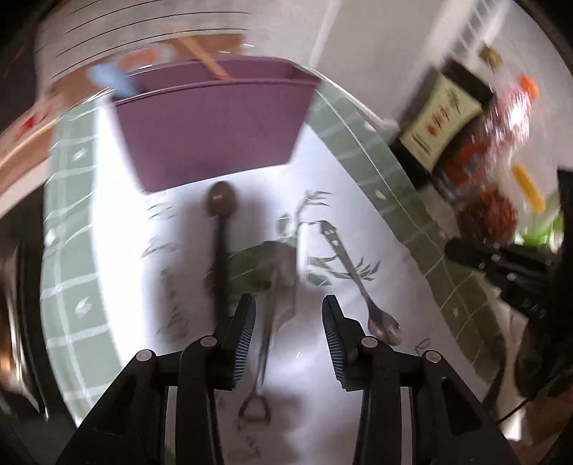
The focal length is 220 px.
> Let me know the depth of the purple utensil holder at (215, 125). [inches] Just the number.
6.3
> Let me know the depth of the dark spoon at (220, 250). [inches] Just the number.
7.1
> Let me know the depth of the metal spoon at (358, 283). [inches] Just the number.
7.7
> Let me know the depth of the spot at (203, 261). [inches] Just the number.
6.8
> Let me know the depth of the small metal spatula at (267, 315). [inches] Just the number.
6.5
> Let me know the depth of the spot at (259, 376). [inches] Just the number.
5.5
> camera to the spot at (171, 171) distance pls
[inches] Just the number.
7.1
